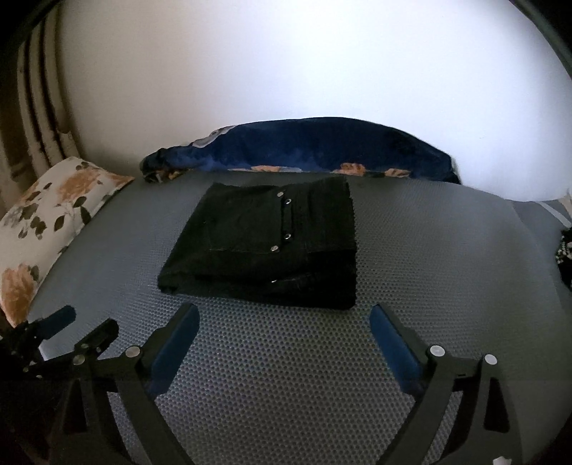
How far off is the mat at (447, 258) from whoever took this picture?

26.9 cm

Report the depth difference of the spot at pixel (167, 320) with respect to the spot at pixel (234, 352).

3.3 cm

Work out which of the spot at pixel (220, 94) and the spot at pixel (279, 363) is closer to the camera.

The spot at pixel (279, 363)

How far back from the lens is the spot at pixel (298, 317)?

24.1 cm

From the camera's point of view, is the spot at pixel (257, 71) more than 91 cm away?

No

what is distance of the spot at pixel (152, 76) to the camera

43.4 cm

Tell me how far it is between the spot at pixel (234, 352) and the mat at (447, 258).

32.2 cm

